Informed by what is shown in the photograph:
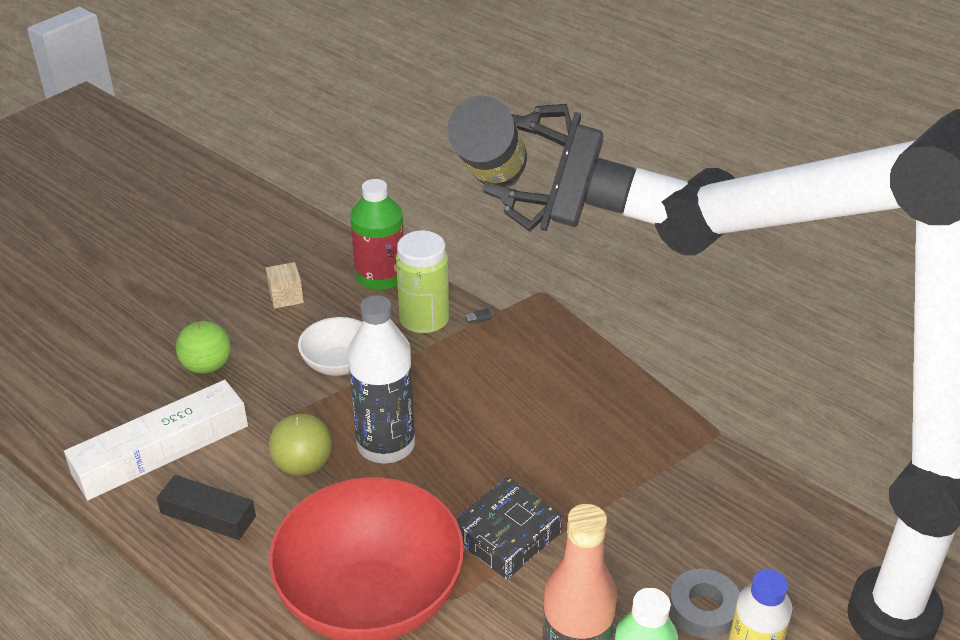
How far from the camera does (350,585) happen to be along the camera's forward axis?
45.92 inches

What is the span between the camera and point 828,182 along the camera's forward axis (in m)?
0.949

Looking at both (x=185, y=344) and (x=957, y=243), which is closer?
(x=957, y=243)

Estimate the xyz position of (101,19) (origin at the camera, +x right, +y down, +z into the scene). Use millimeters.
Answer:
(-1256, -997, 3990)

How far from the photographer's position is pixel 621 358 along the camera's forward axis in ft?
4.655

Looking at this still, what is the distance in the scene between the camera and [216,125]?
3485 millimetres

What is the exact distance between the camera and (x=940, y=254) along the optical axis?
87.6 cm

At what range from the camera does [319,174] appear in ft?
10.801

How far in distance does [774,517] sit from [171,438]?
636mm

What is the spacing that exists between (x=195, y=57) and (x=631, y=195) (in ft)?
9.619

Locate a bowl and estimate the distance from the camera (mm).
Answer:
[328, 345], 1428 mm

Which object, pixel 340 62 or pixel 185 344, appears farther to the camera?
pixel 340 62

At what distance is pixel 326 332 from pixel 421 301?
120 mm

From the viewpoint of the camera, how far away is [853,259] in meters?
3.002

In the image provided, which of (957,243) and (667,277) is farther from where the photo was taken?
(667,277)

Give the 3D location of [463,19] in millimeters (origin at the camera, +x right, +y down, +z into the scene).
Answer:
(-55, -996, 3987)

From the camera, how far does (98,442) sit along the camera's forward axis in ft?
4.148

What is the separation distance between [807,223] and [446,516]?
7.184 feet
